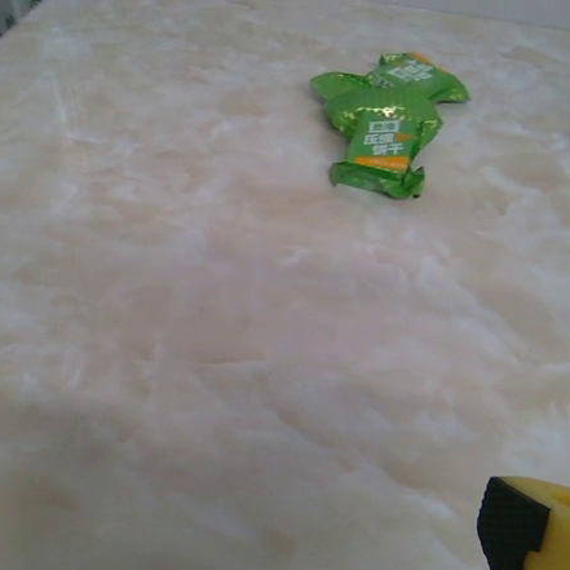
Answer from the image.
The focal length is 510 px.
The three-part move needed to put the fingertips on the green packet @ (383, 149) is seventy-seven millimetres to the right, thirty-four millimetres up and one hundred ninety-nine millimetres forward.
